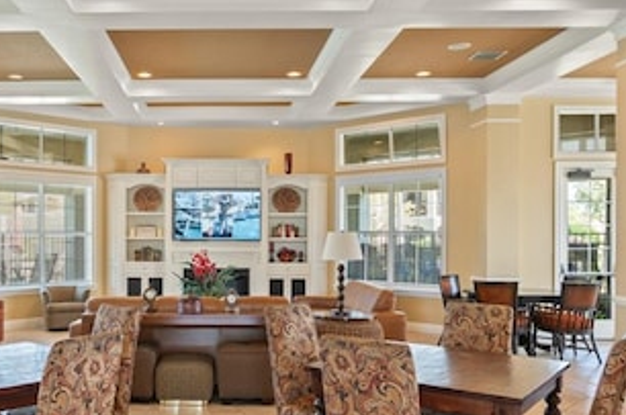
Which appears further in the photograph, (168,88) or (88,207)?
(88,207)

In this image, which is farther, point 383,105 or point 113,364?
point 383,105

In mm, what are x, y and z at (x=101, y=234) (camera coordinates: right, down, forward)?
(-3511, 436, 10000)

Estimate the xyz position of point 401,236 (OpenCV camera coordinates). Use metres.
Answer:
(1.31, 0.48, 10.15)

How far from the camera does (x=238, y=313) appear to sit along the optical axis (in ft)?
18.3

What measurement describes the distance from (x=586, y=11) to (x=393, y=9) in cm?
166

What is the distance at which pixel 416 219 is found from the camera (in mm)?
9997

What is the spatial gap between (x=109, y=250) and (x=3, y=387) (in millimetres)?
7747

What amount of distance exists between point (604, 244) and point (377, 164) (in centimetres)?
328

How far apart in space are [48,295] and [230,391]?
15.8ft

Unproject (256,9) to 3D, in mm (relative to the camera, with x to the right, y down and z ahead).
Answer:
(-493, -1613, 5332)

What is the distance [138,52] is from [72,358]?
16.8 feet

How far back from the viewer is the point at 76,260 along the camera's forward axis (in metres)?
9.81

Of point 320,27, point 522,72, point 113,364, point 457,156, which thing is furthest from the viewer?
point 457,156

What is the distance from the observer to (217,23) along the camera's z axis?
553 centimetres

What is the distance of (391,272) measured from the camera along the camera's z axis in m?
10.2

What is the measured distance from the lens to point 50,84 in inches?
314

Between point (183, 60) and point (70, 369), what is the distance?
17.8ft

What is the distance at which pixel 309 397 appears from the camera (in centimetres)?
363

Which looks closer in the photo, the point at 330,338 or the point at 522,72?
the point at 330,338

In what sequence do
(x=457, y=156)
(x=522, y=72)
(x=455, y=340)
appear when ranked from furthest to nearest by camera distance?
(x=457, y=156) → (x=522, y=72) → (x=455, y=340)

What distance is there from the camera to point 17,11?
5.12 m

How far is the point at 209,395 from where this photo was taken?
208 inches
